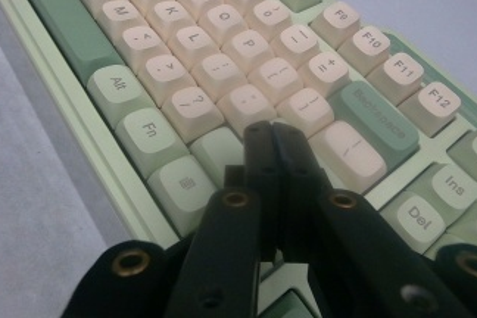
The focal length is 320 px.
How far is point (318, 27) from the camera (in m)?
0.15
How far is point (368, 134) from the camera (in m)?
0.12
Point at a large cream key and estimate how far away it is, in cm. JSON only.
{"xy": [346, 155], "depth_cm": 11.4}
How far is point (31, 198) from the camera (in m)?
0.12
